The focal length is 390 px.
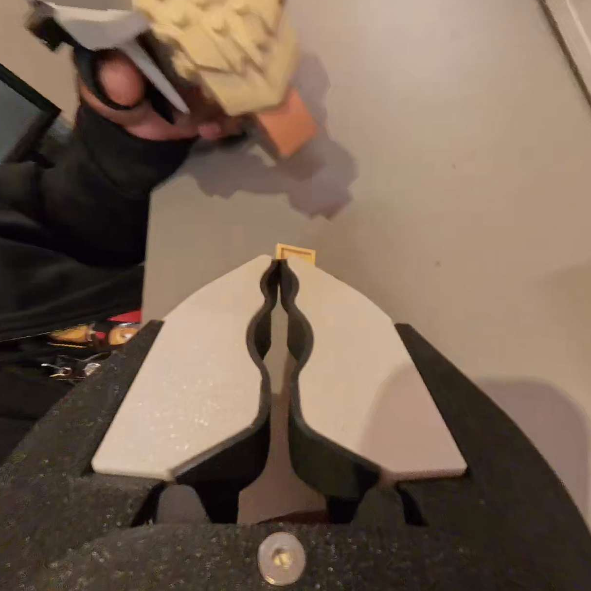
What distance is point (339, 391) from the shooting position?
7.9 centimetres

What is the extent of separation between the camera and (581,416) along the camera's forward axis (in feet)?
0.40

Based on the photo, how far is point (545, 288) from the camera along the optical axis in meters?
0.14

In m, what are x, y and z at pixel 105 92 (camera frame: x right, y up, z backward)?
(-0.090, 0.096, -0.179)

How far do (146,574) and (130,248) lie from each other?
0.36m

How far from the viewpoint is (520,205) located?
0.16 m

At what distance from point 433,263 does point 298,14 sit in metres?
0.25

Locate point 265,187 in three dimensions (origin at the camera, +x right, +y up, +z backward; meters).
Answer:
(-0.019, 0.066, -0.237)

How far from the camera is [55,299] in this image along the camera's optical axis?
26.9 centimetres

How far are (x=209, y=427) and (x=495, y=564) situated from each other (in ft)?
0.15

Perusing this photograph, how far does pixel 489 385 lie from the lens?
0.14 m

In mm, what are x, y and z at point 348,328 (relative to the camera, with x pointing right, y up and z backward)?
(13, -8, -95)

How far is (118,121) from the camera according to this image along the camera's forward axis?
0.772 feet

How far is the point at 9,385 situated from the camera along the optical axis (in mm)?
220

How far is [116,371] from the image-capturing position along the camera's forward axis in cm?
8.0
